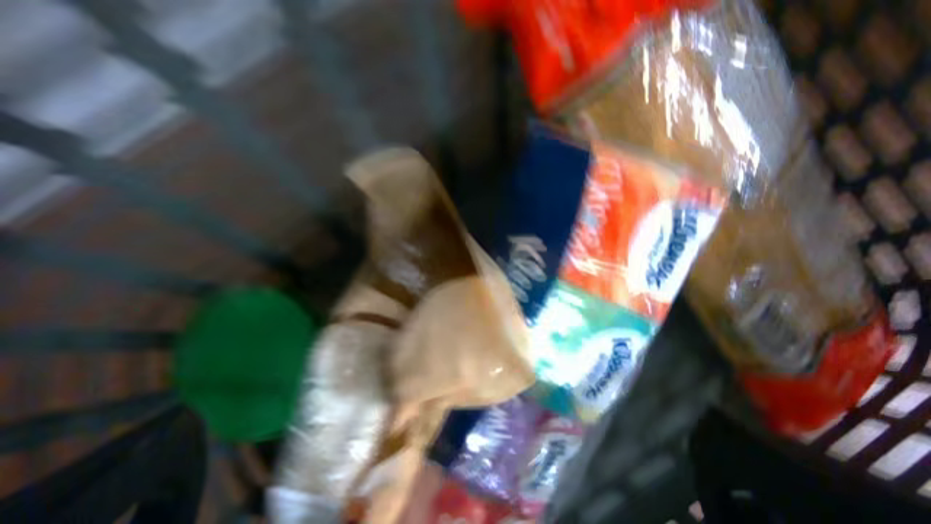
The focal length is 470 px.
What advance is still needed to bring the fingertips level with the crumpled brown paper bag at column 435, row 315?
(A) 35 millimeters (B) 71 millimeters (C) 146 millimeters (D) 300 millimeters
B
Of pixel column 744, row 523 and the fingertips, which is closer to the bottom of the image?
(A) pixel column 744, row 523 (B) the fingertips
A
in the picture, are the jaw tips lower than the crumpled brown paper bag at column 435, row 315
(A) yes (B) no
A
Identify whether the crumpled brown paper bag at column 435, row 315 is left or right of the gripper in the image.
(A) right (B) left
B
